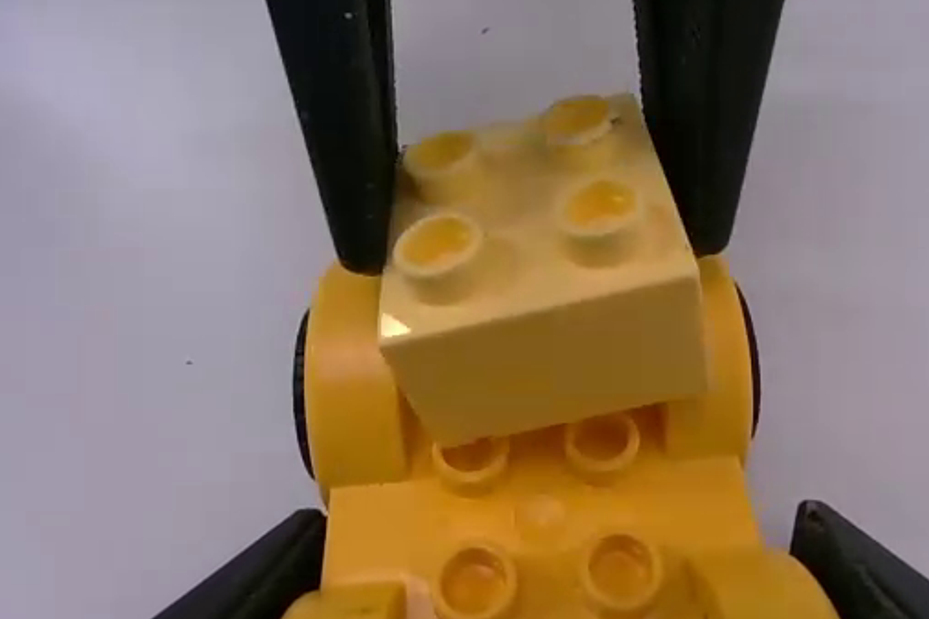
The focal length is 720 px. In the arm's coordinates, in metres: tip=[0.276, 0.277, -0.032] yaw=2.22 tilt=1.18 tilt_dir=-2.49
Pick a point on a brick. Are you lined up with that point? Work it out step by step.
Brick: pixel (539, 279)
Where the gripper would land if it went straight down: (560, 548)
Offset right in the picture ≈ -0.002 m
Offset up in the picture ≈ 0.013 m
Picture right, in the arm's axes = (cos(yaw), sin(yaw)) = (cos(2.22), sin(2.22)) = (-0.605, 0.797)
Picture up, in the arm's axes = (-sin(yaw), cos(yaw)) = (-0.797, -0.605)
Move = offset right × picture right + offset up × picture up = -0.002 × (-0.605, 0.797) + 0.013 × (-0.797, -0.605) = (-0.009, -0.009) m
Goal = tip + move = (0.276, 0.277) + (-0.009, -0.009) = (0.267, 0.268) m
Length of the move = √((-0.009)² + (-0.009)²) = 0.013 m
Lined up (within 0.02 m)? 0.013 < 0.02, so yes
